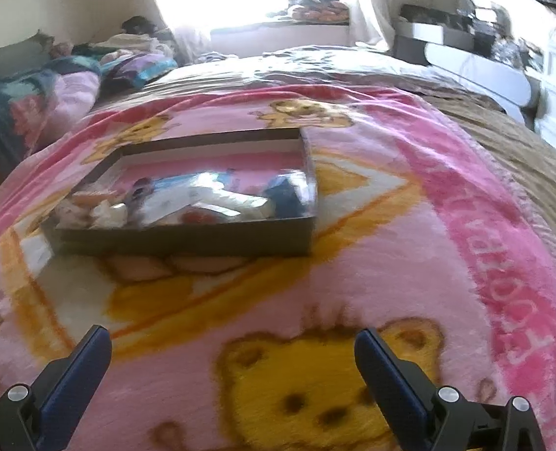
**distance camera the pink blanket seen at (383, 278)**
Approximately 236 mm.

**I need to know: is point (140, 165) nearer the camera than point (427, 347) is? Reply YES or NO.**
NO.

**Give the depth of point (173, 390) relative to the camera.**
Approximately 162 mm.

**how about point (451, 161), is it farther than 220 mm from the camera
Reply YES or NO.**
YES.

